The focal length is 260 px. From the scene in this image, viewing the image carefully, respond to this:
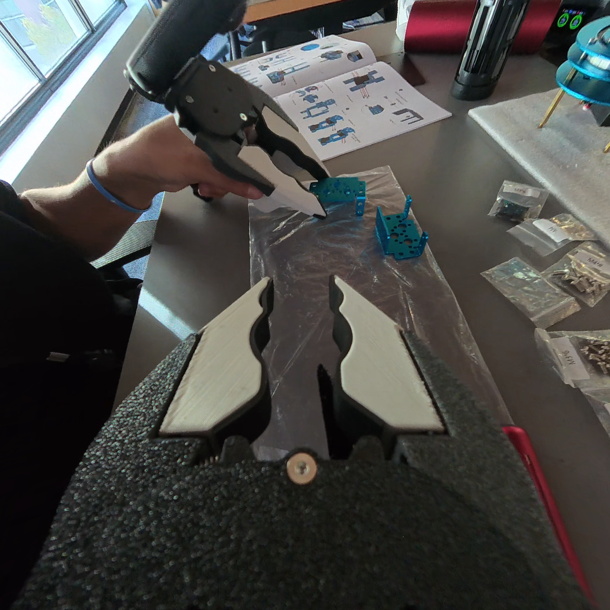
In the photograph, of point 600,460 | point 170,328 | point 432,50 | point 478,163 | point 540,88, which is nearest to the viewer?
point 600,460

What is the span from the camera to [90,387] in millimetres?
198

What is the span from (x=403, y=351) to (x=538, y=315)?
18.5cm

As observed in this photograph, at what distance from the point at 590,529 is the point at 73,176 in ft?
8.254

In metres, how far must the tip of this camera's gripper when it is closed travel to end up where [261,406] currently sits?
0.092

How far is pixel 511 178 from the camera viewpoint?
273 millimetres

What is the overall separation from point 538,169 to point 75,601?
1.335 feet

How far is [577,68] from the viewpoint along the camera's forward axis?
0.797ft

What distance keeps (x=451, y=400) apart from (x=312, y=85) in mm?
542

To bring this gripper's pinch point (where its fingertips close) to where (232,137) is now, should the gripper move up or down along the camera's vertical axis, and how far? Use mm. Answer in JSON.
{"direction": "up", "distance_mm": 130}

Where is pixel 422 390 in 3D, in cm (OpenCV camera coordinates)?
(3.3, 2.4, 7.2)

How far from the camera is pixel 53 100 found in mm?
1867

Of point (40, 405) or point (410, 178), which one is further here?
point (410, 178)

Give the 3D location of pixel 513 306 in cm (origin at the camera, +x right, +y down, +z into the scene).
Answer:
(16.6, 0.1, 20.4)

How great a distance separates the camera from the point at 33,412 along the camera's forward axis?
0.171 m

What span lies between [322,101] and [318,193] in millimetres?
251

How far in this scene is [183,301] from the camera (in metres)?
0.252

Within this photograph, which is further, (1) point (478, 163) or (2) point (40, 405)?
(1) point (478, 163)

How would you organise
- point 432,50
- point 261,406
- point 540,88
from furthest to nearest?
point 432,50 > point 540,88 > point 261,406

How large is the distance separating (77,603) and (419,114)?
0.484 metres

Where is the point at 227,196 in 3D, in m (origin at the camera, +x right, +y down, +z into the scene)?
(-0.099, -0.138, 0.326)

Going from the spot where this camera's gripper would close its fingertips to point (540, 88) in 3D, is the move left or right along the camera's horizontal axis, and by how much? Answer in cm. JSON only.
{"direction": "right", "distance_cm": 32.1}

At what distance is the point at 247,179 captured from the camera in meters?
0.223

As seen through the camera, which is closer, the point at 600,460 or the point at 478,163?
the point at 600,460

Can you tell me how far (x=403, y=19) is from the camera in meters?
0.455

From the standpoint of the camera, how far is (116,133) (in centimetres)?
222.1

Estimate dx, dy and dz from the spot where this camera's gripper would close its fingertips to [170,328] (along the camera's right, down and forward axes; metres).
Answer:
(-0.125, 0.037, 0.087)
